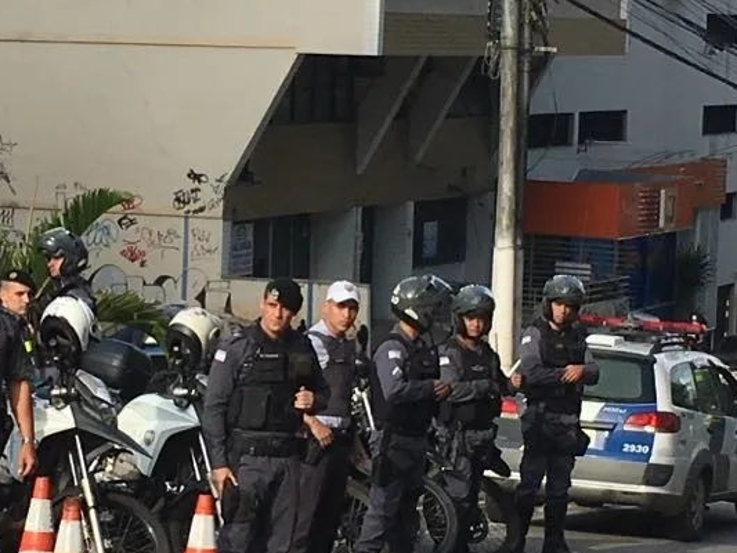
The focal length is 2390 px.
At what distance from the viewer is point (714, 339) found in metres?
64.7

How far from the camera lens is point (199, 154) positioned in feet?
135

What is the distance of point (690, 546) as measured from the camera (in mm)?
18834

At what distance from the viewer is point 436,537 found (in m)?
15.5

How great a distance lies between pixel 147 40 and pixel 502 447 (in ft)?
78.8

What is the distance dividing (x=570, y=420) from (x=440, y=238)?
118 feet

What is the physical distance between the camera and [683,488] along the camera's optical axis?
18782 millimetres

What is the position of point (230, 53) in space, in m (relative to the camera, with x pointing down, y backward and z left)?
(-3.79, -40.63, 2.35)

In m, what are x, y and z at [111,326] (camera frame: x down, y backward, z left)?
(0.42, -19.79, 2.14)

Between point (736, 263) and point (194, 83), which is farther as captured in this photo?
point (736, 263)

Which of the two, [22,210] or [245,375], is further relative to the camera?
[22,210]

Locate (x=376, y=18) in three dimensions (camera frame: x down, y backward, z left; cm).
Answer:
(-424, -3955, -13)

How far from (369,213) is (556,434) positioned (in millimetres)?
32950

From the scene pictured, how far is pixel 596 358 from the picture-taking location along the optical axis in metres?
19.1

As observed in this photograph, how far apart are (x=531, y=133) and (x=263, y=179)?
16.3m

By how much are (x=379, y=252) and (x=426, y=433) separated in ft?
116

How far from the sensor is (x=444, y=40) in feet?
136

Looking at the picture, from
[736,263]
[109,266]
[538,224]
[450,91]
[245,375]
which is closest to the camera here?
[245,375]

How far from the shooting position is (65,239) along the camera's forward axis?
14.2 meters

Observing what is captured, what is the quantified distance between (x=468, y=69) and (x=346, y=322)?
34710 millimetres

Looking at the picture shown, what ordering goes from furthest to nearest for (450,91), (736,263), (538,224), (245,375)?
(736,263), (538,224), (450,91), (245,375)

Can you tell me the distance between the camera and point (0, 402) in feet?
33.8

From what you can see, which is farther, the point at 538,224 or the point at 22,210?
the point at 538,224
